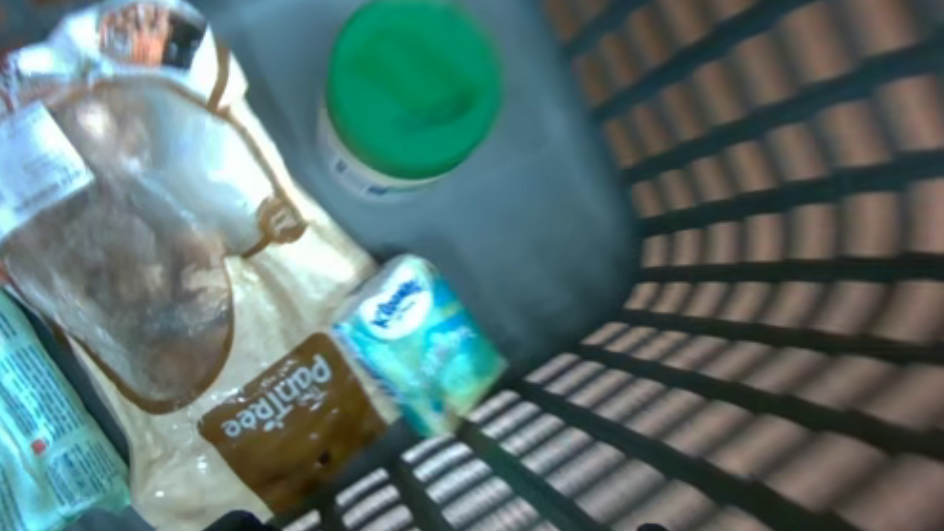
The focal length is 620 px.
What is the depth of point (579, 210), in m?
0.33
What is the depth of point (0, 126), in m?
0.24
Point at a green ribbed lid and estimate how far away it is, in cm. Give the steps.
Position in the image: (417, 80)
Edges: (328, 87), (501, 87)
Apparent size = 501 - 328 = 173 px
Physical size ≈ 6.4 cm
Distance = focal length × physical size / apparent size = 620 × 6.4 / 173 = 22.9 cm
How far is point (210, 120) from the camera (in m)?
0.27
